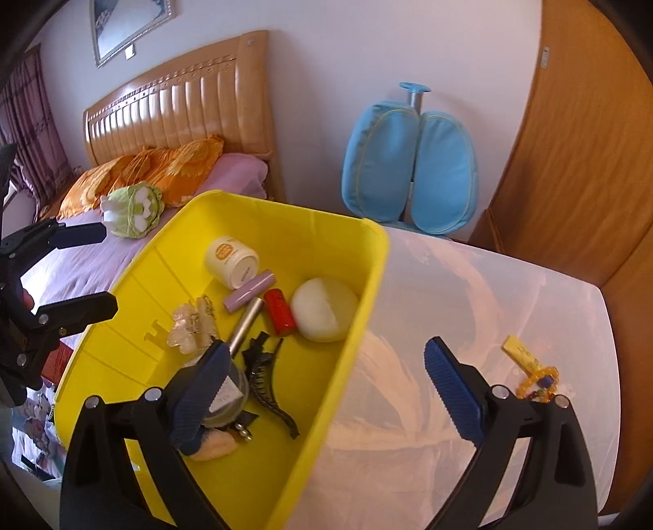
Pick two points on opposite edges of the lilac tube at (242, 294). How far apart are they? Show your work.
True size ≈ 7.4 cm
Opposite edges: (225, 307), (273, 273)
Size in the image = √((273 - 225)² + (307 - 273)²) = 59 px
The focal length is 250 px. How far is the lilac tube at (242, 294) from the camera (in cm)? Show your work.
Distance = focal length · true size / size in the image = 250 · 7.4 / 59 = 31.4 cm
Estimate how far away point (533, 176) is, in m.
0.64
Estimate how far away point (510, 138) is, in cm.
74.2
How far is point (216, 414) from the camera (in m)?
0.17
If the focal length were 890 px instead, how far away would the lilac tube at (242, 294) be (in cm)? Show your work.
Distance = focal length · true size / size in the image = 890 · 7.4 / 59 = 111.6 cm
